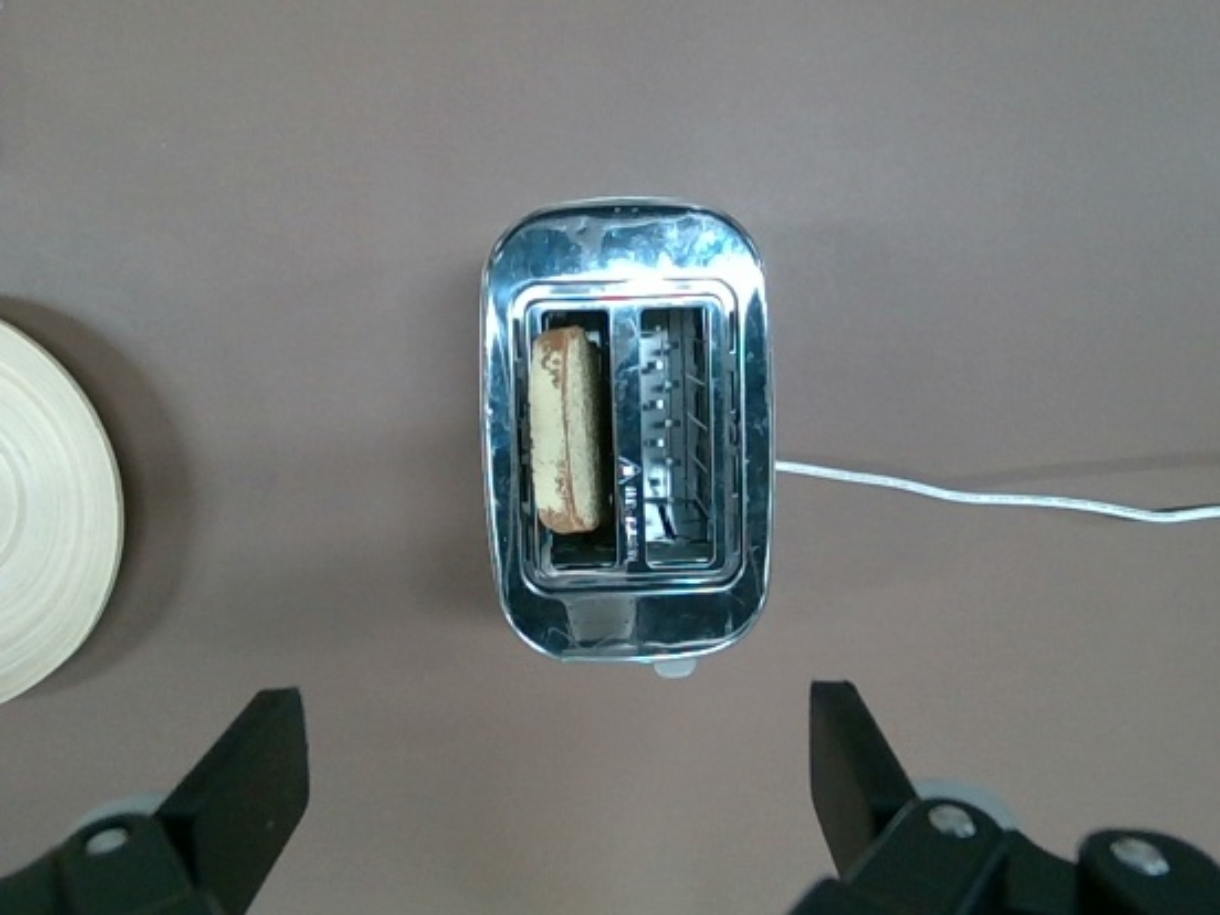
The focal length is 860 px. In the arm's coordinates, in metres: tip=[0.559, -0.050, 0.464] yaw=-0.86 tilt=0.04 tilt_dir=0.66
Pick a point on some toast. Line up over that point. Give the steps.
Toast: at (569, 436)
Going straight down, the gripper lands at: (588, 458)
Gap right in the image ≈ -0.010 m
Gap up in the image ≈ 0.013 m
Image right, in the arm's axes = (cos(yaw), sin(yaw)) = (cos(-0.86), sin(-0.86)) = (0.652, -0.758)
Image up, in the arm's axes = (-sin(yaw), cos(yaw)) = (0.758, 0.652)
Move = gap right · image right + gap up · image up = -0.010 · (0.652, -0.758) + 0.013 · (0.758, 0.652) = (0.003, 0.016) m
Goal = tip + move = (0.559, -0.050) + (0.003, 0.016) = (0.562, -0.034) m
Distance to move = √(0.003² + 0.016²) = 0.016 m
Lined up before moving (within 0.02 m)? 0.016 < 0.02, so yes
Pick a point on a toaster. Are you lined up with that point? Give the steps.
Toaster: at (624, 264)
Going straight down, the gripper lands at: (588, 458)
Gap right in the image ≈ 0.019 m
Gap up in the image ≈ 0.101 m
Image right, in the arm's axes = (cos(yaw), sin(yaw)) = (cos(-0.86), sin(-0.86)) = (0.652, -0.758)
Image up, in the arm's axes = (-sin(yaw), cos(yaw)) = (0.758, 0.652)
Move = gap right · image right + gap up · image up = 0.019 · (0.652, -0.758) + 0.101 · (0.758, 0.652) = (0.089, 0.051) m
Goal = tip + move = (0.559, -0.050) + (0.089, 0.051) = (0.648, 0.001) m
Distance to move = √(0.089² + 0.051²) = 0.103 m
Lined up (within 0.02 m)? 0.103 ≥ 0.02, so no
